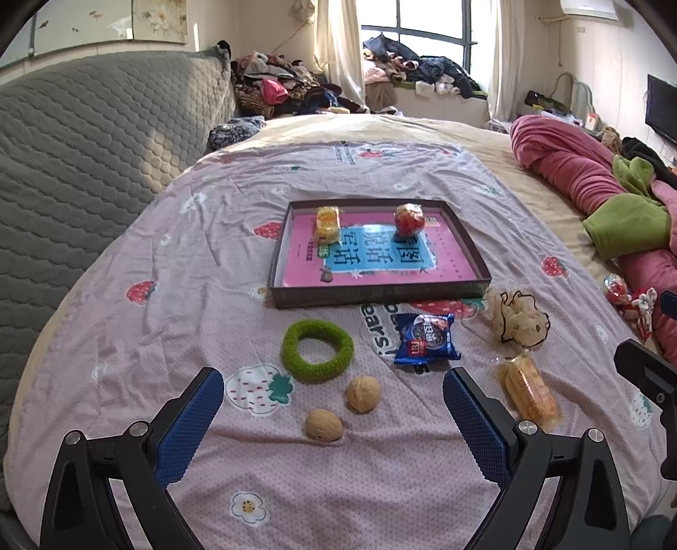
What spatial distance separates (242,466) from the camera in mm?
192

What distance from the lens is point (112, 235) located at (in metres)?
0.534

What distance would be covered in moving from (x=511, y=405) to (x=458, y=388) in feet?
0.674

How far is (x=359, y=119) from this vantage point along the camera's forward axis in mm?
1339

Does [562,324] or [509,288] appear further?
[509,288]

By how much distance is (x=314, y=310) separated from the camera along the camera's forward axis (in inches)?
13.85

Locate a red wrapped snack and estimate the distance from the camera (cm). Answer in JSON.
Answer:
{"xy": [408, 219], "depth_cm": 42.3}

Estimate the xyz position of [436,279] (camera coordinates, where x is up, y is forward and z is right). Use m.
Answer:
(-0.005, 0.381, 0.142)

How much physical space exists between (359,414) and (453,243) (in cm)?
33.3

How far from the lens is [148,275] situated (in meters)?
0.395

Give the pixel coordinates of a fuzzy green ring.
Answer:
(318, 350)

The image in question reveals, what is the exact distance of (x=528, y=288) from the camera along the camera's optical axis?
1.152ft

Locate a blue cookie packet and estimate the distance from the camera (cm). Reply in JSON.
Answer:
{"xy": [424, 339], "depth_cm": 28.2}

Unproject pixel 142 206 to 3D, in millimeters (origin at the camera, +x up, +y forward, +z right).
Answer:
(218, 661, -592)

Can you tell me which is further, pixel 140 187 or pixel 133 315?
pixel 140 187

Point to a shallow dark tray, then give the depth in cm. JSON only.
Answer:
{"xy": [376, 293], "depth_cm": 34.9}

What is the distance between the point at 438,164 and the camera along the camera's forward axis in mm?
724

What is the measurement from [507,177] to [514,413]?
2.548 feet

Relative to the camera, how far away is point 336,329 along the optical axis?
1.001 feet

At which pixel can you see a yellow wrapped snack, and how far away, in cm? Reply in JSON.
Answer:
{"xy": [327, 221], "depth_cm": 45.5}

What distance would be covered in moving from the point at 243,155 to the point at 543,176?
1.073 metres

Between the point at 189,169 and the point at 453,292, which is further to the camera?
the point at 189,169
